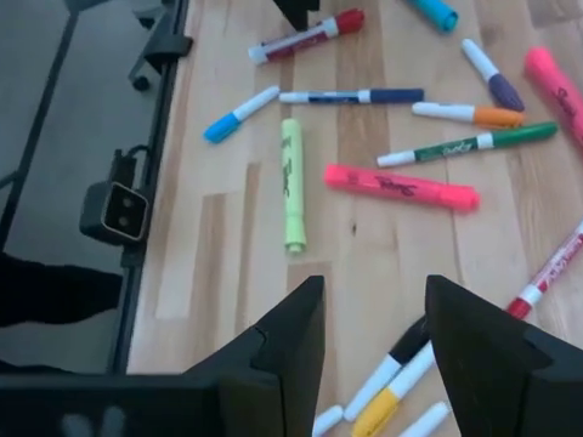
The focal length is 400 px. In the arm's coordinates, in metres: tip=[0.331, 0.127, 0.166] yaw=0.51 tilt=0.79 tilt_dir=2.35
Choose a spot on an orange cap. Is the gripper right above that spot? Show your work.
Orange cap: pixel (391, 387)
Going straight down, the gripper lands at: (420, 344)
Gap right in the picture: about -0.020 m
Gap up in the picture: about -0.026 m
Picture right, in the arm's axes = (cos(yaw), sin(yaw)) = (cos(0.51), sin(0.51)) = (0.873, 0.488)
Picture up, in the arm's axes = (-sin(yaw), cos(yaw)) = (-0.488, 0.873)
Move = gap right * picture right + gap up * picture up = -0.020 * (0.873, 0.488) + (-0.026) * (-0.488, 0.873) = (-0.005, -0.032) m
Goal = tip + move = (0.331, 0.127) + (-0.005, -0.032) = (0.326, 0.095) m
Length of the move = sqrt((-0.005)^2 + (-0.032)^2) = 0.032 m
Lined up (within 0.02 m)? 0.032 >= 0.02, so no
